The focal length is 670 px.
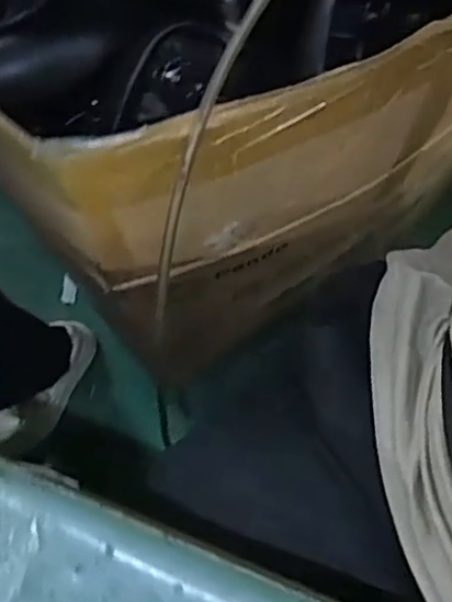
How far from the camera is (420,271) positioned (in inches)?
19.59

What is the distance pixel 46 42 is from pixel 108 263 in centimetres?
22.6

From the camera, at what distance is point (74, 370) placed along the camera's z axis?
115.8 cm

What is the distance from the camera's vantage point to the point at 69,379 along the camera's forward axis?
1.15m

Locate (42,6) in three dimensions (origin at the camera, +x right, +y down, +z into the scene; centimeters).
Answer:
(-17.1, -27.5, 59.4)

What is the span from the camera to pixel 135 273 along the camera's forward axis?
0.60 m

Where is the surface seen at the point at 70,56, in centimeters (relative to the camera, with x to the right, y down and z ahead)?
(-15.0, -23.7, 62.2)

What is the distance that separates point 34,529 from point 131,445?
78.0 centimetres

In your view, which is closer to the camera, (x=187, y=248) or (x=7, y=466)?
(x=7, y=466)

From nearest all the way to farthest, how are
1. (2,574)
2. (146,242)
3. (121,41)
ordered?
(2,574), (146,242), (121,41)

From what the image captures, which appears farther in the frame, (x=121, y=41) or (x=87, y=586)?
(x=121, y=41)

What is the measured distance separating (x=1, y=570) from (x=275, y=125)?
1.028 ft

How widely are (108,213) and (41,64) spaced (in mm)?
223

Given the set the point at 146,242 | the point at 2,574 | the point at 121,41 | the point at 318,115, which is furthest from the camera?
the point at 121,41

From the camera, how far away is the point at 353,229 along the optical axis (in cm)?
77.7

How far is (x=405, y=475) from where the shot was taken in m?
0.46

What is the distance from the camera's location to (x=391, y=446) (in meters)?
0.47

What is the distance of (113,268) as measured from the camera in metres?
0.58

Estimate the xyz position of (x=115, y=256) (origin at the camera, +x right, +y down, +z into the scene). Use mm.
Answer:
(-93, -39, 561)

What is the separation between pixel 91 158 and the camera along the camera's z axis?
0.40m

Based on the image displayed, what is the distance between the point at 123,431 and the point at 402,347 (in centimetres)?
76.4

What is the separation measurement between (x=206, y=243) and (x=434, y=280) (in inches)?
7.87

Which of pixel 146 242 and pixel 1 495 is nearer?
pixel 1 495
